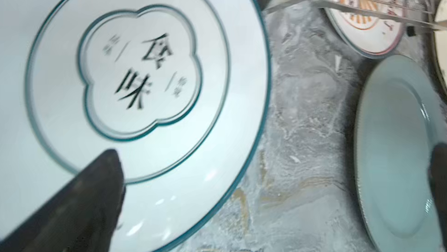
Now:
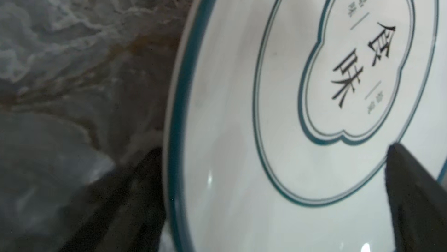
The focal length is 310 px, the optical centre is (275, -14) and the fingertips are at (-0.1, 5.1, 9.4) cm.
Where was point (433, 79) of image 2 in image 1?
[233, 41]
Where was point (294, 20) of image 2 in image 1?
[53, 85]
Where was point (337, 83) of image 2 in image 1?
[126, 97]
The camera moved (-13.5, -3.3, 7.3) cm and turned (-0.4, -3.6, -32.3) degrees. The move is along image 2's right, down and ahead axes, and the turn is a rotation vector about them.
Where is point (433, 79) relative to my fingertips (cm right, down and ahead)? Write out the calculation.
Match in image 1: (233, 41)
Lens distortion: small
Without the rotation = (233, 41) rotated by (0.4, 3.6, 32.3) degrees = (230, 13)
Shift in x = 230 - 433 = -203 px
Pixels from centre = 230 - 275 = -45 px
Depth = (focal length × move right - pixels from centre × move ahead) / shift = (310 × (-13.5) - (-45) × 7.3) / (-203) = (-4185 - (-328.5)) / (-203) = -3856.5 / (-203) = 19.0 cm
Right of the camera ≈ 9.7 cm
Down from the camera ≈ 5.3 cm
Offset = (right, down, depth) - fingertips = (9.7, 5.3, 19.0) - (-0.1, 5.1, 9.4) = (9.8, 0.2, 9.6) cm
If I closed now, would that point be between the fingertips? no
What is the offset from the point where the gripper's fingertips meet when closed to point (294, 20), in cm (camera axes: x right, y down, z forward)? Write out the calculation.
Match in image 1: (53, 85)
Lens distortion: small
Without the rotation = (53, 85) rotated by (0.4, 3.6, 32.3) degrees = (64, -44)
Shift in x = 64 - 294 = -230 px
Pixels from centre = 64 - 275 = -211 px
Depth = (focal length × move right - pixels from centre × move ahead) / shift = (310 × (-13.5) - (-211) × 7.3) / (-230) = (-4185 - (-1540.3)) / (-230) = -2644.7 / (-230) = 11.5 cm
Right of the camera = (x - centre x) × depth / focal length = (294 - 275) × 11.5 / 310 = 0.7 cm
Down from the camera = (y - centre y) × depth / focal length = (20 - (-14)) × 11.5 / 310 = 1.3 cm
Offset = (right, down, depth) - fingertips = (0.7, 1.3, 11.5) - (-0.1, 5.1, 9.4) = (0.8, -3.8, 2.1) cm
If I closed now, would that point be between the fingertips? no
